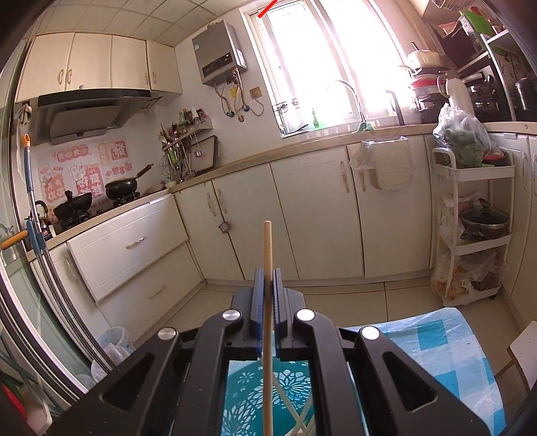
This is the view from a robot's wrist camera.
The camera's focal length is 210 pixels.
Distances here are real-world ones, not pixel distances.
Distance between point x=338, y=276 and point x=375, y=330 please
The straight-line distance between point x=338, y=276 and point x=375, y=330 is 1.06m.
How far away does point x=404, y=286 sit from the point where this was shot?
Point x=404, y=286 appears at a camera distance of 0.87m.
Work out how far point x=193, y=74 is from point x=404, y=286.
The vector from point x=193, y=74 to point x=404, y=286 has a length of 2.28m.
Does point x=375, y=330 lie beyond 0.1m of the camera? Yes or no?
no
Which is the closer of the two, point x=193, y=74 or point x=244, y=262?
From the camera's viewpoint, the closer of point x=193, y=74 and point x=244, y=262 is point x=244, y=262.
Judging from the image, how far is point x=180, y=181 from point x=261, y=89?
The segment joining point x=180, y=181 and point x=261, y=89 has a length of 1.02m.
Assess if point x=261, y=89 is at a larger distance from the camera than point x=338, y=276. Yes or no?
yes
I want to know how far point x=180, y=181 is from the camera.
The distance from the camera to point x=180, y=181 is 1.66m.
